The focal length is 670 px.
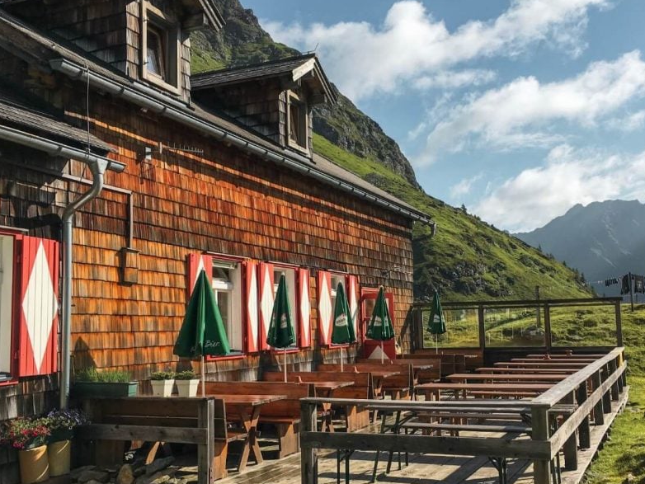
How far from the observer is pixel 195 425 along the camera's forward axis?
22.5 feet

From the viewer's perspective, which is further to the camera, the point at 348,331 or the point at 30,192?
the point at 348,331

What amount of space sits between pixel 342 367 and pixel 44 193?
19.7 ft

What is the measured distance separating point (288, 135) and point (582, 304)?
754cm

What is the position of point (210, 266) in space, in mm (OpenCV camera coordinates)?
(-1643, 369, 10011)

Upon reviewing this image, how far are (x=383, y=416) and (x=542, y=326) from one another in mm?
19784

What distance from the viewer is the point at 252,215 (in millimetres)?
11270

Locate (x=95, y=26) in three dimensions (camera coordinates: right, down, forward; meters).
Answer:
(-3.21, -3.04, 9.81)

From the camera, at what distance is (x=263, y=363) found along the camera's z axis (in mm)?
11193

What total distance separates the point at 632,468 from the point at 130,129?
7.33m

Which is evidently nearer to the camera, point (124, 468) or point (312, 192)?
point (124, 468)

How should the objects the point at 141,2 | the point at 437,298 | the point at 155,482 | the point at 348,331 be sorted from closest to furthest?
the point at 155,482 → the point at 141,2 → the point at 348,331 → the point at 437,298

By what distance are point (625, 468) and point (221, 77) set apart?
10189 mm

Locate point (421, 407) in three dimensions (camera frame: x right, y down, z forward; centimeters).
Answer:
(90, 151, 605)

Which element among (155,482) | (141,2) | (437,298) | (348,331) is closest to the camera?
(155,482)

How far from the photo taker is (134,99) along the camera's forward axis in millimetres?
8534

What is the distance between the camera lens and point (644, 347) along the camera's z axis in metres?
20.7

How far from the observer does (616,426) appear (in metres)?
10.6

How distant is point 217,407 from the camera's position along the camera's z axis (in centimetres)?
696

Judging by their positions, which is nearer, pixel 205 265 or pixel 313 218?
pixel 205 265

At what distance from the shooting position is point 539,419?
5.36 metres

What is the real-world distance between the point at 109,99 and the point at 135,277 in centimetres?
224

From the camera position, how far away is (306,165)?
12.4m
